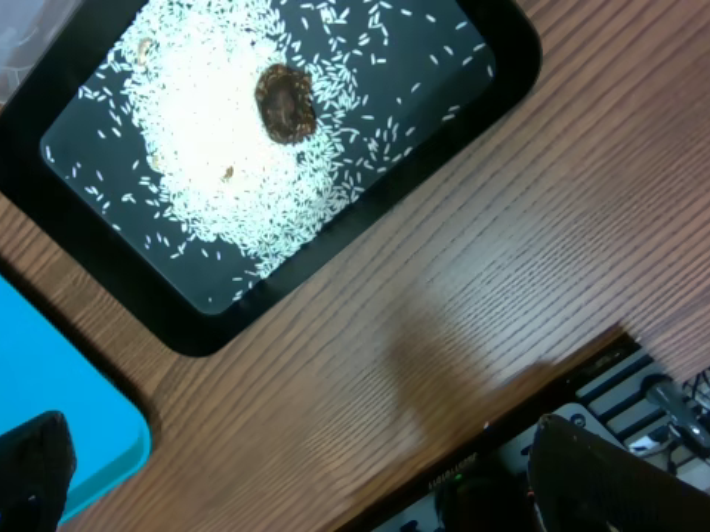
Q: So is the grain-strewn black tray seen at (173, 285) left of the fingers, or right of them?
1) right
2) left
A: 2)
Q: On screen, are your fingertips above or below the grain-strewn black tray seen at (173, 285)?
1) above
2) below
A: 2)
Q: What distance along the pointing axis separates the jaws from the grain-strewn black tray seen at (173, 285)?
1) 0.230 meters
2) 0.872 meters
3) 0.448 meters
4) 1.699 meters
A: 1)
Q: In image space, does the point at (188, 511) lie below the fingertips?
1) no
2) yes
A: 2)
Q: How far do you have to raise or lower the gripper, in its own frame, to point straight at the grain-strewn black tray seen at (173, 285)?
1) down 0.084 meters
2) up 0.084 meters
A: 1)
